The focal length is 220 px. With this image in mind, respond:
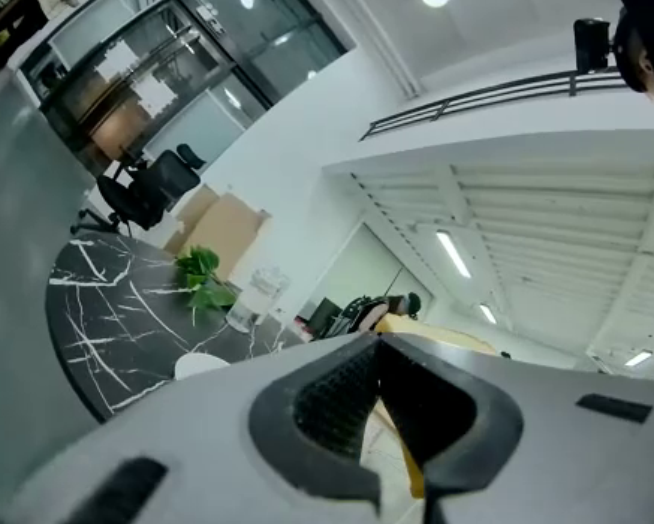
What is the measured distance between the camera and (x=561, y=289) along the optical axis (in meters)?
2.210

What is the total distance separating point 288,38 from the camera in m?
2.851

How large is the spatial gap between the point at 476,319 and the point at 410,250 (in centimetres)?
291.6

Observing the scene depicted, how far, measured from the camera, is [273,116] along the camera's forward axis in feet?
9.557

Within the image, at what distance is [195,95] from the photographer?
8.664ft

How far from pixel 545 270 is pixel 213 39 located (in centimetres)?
591.1

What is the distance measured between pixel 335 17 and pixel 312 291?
4.980 meters

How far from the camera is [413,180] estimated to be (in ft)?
8.891

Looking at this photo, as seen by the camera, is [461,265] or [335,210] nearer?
[461,265]

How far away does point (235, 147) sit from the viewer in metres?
2.846

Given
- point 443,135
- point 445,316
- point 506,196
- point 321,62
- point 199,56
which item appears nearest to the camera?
point 443,135

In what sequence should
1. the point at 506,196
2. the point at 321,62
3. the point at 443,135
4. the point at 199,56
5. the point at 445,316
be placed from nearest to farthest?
the point at 443,135, the point at 506,196, the point at 199,56, the point at 321,62, the point at 445,316

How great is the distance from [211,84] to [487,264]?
5.060m

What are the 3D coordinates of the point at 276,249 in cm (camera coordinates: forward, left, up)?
(349.0, 77.4, 18.4)

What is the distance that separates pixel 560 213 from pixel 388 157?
6.221 ft

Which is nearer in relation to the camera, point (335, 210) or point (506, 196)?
point (506, 196)

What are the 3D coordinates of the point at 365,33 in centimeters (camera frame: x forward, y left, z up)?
(283.8, -49.5, 412.8)

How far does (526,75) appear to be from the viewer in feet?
5.001

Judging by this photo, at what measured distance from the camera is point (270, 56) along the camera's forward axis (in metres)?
2.860

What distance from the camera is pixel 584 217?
1.226 meters

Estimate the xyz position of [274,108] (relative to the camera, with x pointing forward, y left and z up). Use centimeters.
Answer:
(288.8, 86.1, 219.6)

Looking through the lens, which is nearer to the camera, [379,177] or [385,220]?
[379,177]

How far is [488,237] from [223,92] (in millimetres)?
4419
